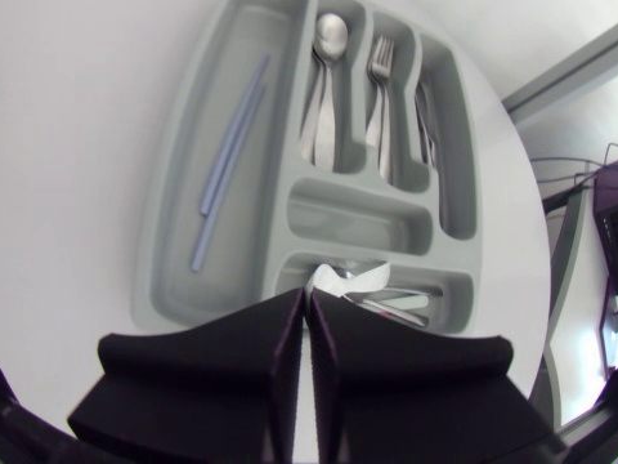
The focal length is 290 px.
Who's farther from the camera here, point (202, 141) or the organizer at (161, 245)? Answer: point (202, 141)
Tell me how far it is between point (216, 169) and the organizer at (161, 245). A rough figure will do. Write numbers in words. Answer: seven centimetres
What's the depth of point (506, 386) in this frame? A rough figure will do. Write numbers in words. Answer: four centimetres
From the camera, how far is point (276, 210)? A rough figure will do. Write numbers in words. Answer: nineteen centimetres
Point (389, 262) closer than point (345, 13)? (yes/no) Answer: yes
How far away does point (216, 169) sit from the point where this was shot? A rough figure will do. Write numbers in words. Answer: twenty-two centimetres
